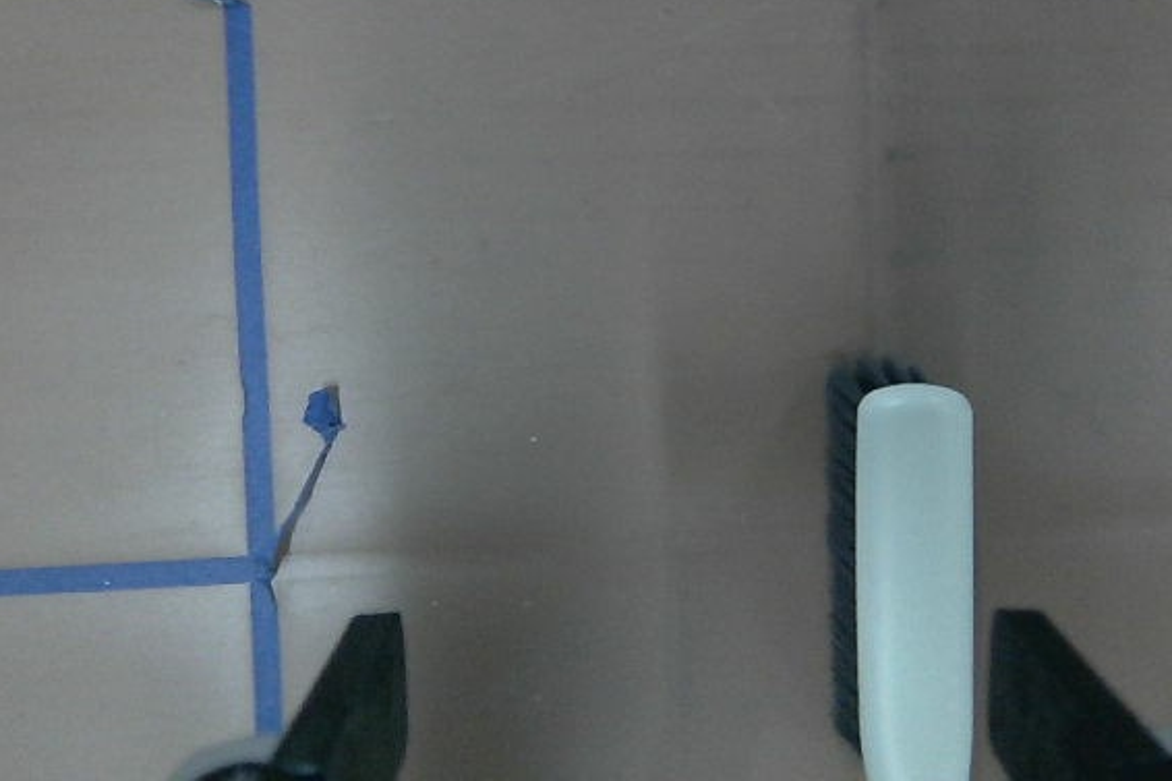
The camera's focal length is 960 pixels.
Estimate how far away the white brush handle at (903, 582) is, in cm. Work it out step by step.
True span ≈ 3.8 cm
Edge pixels: (858, 582), (972, 582)
Span in the image = 972 - 858 = 114 px
Distance = focal length * true span / span in the image = 960 * 3.8 / 114 = 32.0 cm
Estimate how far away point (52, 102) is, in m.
0.35
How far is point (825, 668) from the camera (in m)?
0.37
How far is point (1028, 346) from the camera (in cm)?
37.8
